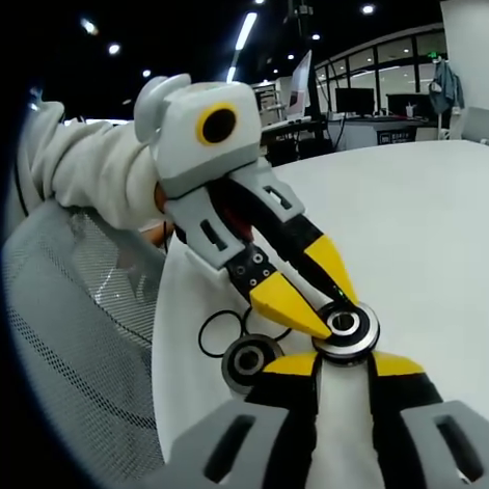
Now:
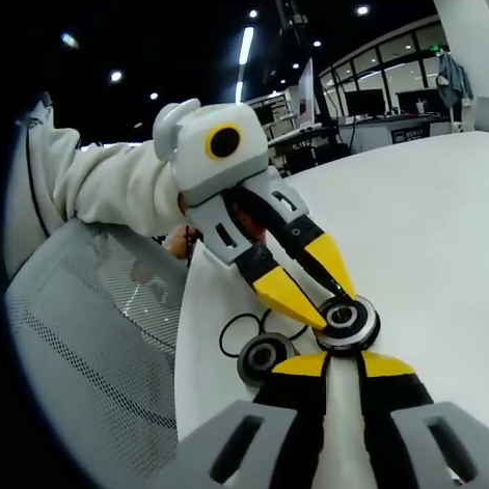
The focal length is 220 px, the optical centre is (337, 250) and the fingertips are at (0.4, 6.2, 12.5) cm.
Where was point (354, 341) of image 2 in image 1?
[357, 350]
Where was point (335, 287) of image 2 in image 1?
[337, 292]
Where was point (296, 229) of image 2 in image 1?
[293, 230]
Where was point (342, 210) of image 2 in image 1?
[330, 208]
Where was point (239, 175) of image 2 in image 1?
[229, 165]
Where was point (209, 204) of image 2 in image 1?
[191, 196]
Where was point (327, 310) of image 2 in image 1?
[327, 316]
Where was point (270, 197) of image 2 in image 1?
[261, 192]
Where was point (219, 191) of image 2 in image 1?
[204, 182]
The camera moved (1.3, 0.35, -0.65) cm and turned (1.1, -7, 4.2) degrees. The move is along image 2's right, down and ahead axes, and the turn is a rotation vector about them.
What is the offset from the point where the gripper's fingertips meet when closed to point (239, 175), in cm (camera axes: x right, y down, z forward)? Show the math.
Same point in image 1: (229, 165)
Lens distortion: too large to triangulate
Estimated depth ≈ 13.6 cm
Right of the camera ≈ -6.8 cm
Down from the camera ≈ -5.2 cm
Offset = (right, down, depth) - fingertips = (-6.8, -5.2, 13.6) - (0.4, 6.2, 12.5) = (-7.2, -11.4, 1.1) cm
If I closed now, would that point be between the fingertips? no
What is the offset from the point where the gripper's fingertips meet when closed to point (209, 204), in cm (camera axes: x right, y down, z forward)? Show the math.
Same point in image 1: (191, 196)
Lens distortion: too large to triangulate
Estimated depth ≈ 13.5 cm
Right of the camera ≈ -9.1 cm
Down from the camera ≈ -3.3 cm
Offset = (right, down, depth) - fingertips = (-9.1, -3.3, 13.5) - (0.4, 6.2, 12.5) = (-9.5, -9.5, 1.0) cm
If I closed now, would that point be between the fingertips? no
